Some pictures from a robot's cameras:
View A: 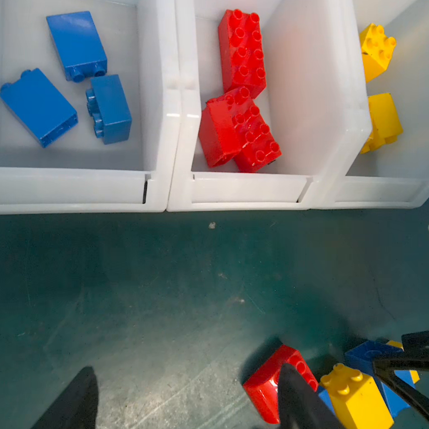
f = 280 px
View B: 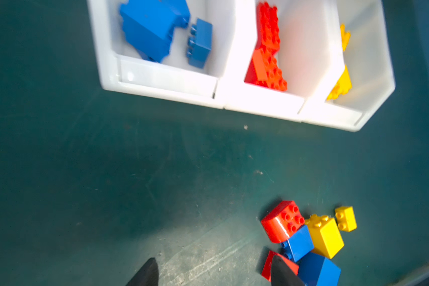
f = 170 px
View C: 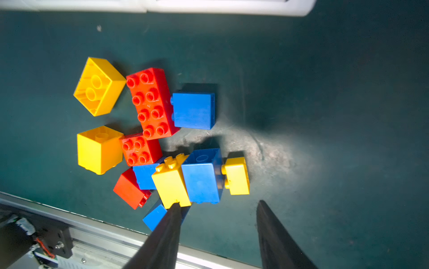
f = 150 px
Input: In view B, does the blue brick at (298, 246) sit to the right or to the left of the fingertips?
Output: right
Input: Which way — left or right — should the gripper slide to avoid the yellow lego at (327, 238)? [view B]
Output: left
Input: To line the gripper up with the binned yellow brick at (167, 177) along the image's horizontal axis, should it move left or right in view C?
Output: left
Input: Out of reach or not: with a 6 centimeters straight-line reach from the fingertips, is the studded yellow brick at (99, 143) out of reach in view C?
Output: Yes.
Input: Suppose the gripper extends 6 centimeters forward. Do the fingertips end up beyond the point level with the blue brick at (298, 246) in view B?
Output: No.
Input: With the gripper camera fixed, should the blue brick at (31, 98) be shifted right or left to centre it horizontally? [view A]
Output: right
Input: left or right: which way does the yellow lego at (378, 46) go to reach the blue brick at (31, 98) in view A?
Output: left
